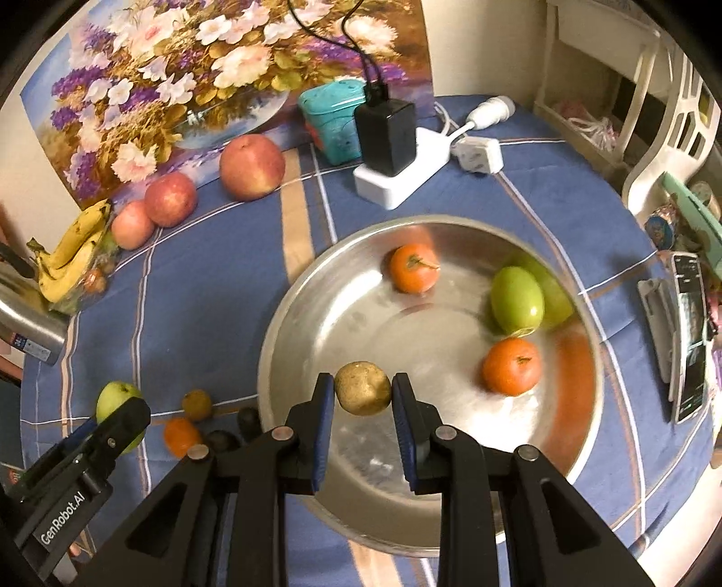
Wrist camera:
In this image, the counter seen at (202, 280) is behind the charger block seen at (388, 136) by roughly 59 mm.
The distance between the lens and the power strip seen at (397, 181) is 234 mm.
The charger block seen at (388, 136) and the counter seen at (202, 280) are 221 mm apart.
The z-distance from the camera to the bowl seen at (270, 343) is 178 mm.
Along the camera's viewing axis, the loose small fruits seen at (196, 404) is 179 mm out.
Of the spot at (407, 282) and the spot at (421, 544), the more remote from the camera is the spot at (407, 282).
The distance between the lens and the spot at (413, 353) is 195 mm.
